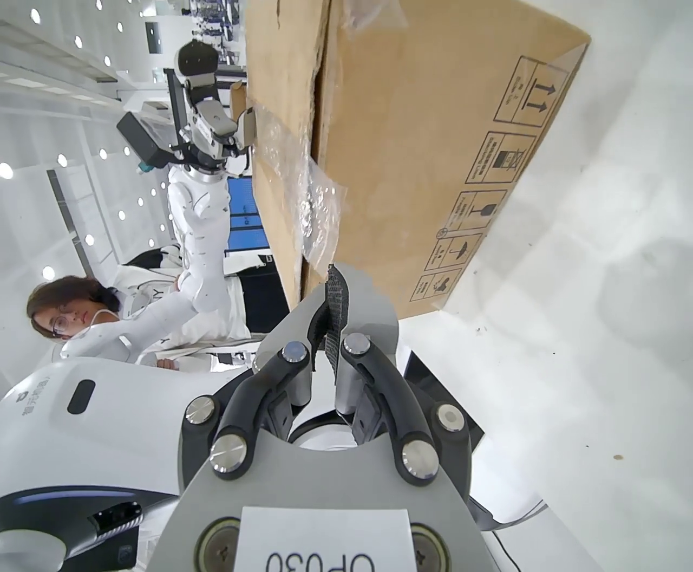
larger camera distance pixel 93,461 or pixel 578,485 ... Pixel 93,461
3D distance between pixel 93,461 and pixel 578,485 ... 52.7 cm
real distance pixel 455,8 to pixel 451,330 ... 25.8 cm
viewer distance to pixel 451,330 ... 27.5 cm
nearest pick (pixel 406,72, pixel 171,448) ... Pixel 406,72
pixel 455,8 depth from viewpoint ... 9.9 cm
pixel 556,221 z-depth ... 16.5 cm
Distance (pixel 406,72, pixel 556,221) ... 14.2 cm
